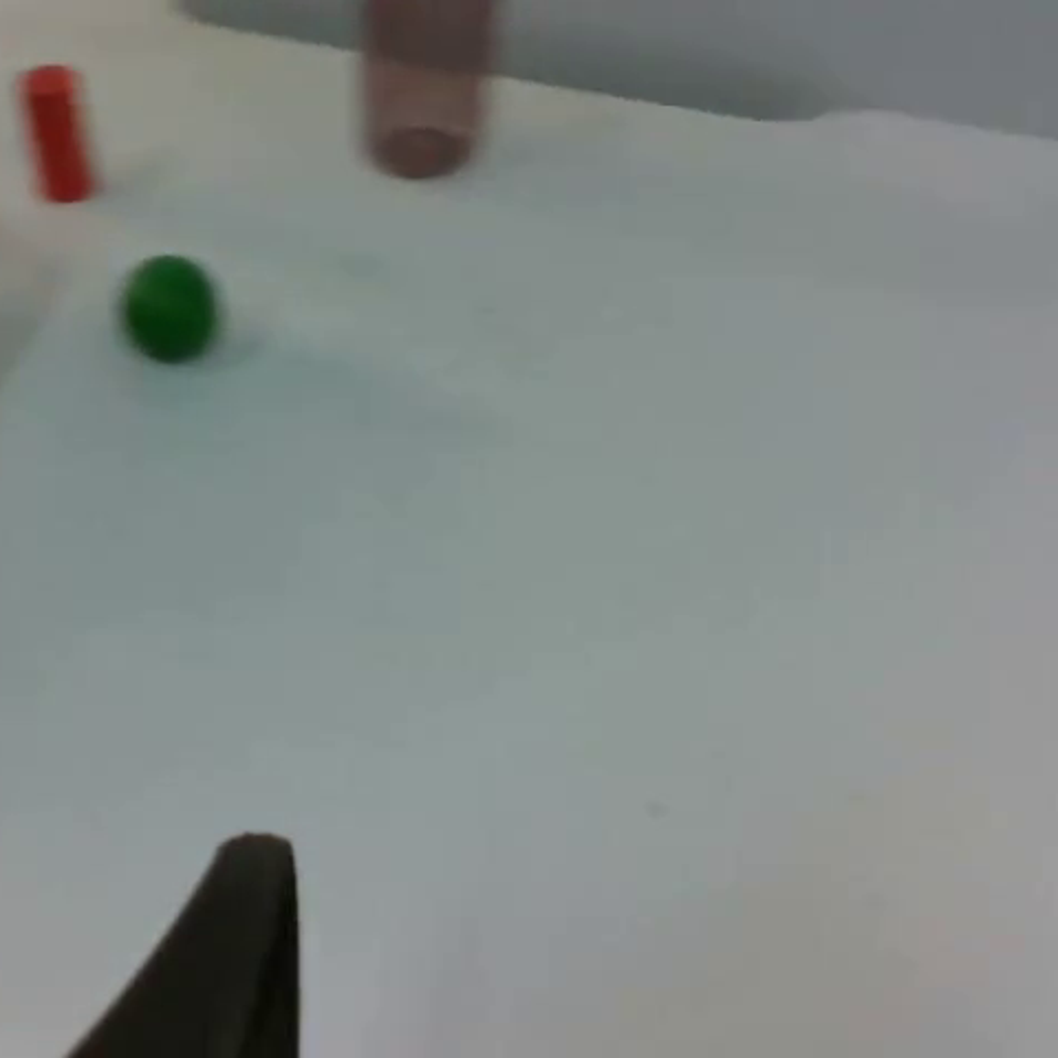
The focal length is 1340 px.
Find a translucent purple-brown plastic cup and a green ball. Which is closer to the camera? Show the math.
Translucent purple-brown plastic cup: pixel (430, 49), depth ~ 63.3 cm
Green ball: pixel (170, 296), depth ~ 57.5 cm
Comparison: 57.5 < 63.3
Closer: green ball
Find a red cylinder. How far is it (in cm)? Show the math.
Pixel: (49, 87)
Opposite edges: (47, 68), (65, 201)
Size in pixels = sqrt((65 - 47)**2 + (201 - 68)**2) = 134 px
Physical size ~ 6.4 cm
Depth = focal length * physical size / size in pixels = 1340 * 6.4 / 134 = 64.0 cm
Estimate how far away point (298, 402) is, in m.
0.58
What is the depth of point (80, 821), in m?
0.45
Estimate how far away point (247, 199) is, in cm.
68.3
